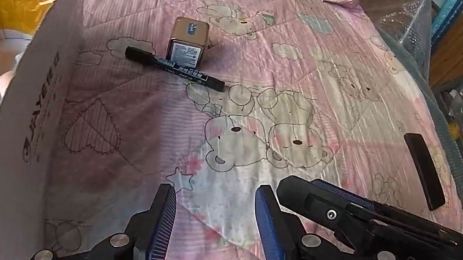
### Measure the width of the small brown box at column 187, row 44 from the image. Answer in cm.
4.5 centimeters

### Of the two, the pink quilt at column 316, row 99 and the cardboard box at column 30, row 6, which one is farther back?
the pink quilt

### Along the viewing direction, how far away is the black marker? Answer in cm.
31.2 centimeters

